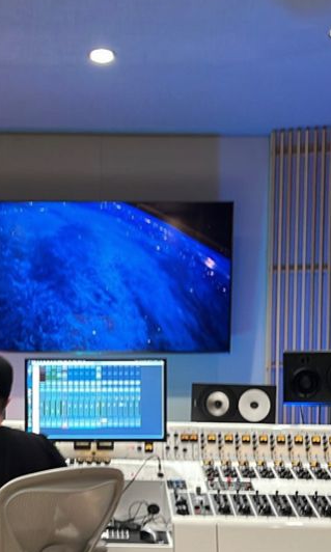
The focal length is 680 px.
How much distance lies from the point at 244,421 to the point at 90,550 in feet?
2.64

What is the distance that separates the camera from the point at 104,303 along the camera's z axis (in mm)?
2463

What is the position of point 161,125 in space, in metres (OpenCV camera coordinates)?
(-0.01, -0.27, 1.35)

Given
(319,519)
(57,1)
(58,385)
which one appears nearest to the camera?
(57,1)

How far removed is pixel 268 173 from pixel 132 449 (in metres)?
0.94

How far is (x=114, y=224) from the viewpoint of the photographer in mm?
2141

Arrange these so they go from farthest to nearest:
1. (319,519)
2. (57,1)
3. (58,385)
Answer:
(58,385), (319,519), (57,1)

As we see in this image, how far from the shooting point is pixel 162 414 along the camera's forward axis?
196 centimetres

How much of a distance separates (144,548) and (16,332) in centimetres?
74

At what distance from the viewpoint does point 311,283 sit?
12.7 ft

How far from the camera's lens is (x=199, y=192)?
3.32 m

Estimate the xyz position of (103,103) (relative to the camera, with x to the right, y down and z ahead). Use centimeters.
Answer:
(-11, -28, 121)

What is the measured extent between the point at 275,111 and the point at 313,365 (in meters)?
1.29

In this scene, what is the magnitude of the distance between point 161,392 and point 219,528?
0.60 metres

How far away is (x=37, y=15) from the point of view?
3.41 ft

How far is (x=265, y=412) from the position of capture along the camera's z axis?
2.20m

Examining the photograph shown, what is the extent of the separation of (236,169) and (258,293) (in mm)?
2458

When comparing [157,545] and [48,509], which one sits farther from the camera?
[157,545]

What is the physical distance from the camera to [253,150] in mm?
1737

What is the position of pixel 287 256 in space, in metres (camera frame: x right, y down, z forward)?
(0.66, -0.09, 3.84)

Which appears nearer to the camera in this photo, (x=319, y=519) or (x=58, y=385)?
(x=319, y=519)

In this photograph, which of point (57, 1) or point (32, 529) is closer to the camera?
point (57, 1)

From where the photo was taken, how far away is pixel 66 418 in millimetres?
1882
